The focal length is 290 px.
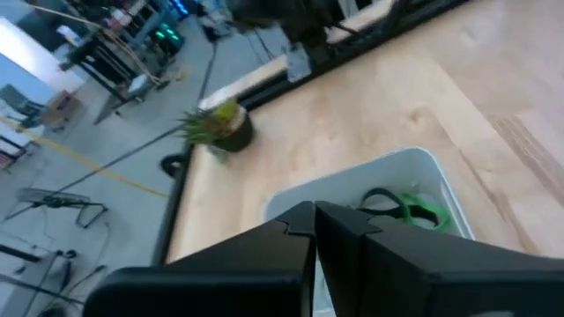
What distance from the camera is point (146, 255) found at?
1.984 meters

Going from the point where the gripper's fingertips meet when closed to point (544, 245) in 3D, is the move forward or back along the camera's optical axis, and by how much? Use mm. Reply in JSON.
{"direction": "forward", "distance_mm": 146}

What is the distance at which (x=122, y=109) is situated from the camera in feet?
14.061

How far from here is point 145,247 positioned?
2.047m

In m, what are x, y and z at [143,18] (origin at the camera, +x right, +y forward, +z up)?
(-2.081, 4.171, 2.107)

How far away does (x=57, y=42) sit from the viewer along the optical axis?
344.5 centimetres

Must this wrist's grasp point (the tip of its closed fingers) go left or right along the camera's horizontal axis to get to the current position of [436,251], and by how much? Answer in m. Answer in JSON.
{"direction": "right", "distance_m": 0.017}

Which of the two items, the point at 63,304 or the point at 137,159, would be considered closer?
the point at 63,304

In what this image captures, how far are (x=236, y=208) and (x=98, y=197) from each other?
3.080 m

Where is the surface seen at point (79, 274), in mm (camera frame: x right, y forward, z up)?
(-1642, 2266, -906)

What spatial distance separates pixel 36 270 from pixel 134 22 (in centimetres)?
336.9

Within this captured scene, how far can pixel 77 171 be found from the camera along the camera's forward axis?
3.531 m

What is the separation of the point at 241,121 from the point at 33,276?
310.3 centimetres

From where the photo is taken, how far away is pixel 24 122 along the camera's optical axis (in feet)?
14.479

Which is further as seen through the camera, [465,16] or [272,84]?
[272,84]

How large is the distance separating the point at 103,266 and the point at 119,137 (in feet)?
6.579

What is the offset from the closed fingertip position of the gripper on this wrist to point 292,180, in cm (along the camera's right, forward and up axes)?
(0.3, 35.6, -1.2)

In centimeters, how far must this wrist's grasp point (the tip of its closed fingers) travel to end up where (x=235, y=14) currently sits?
25.7

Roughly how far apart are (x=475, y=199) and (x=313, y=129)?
0.278 meters

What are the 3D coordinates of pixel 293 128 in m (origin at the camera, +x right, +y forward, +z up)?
(0.018, 0.545, 0.064)

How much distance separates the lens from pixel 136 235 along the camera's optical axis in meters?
2.196

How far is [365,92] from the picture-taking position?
0.503m

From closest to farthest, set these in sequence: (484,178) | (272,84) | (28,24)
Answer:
(484,178) → (272,84) → (28,24)

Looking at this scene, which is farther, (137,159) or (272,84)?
(137,159)

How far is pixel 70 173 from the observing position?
3603 millimetres

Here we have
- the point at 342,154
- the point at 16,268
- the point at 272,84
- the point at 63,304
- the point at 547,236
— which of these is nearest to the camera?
the point at 547,236

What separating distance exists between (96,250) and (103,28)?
2807 mm
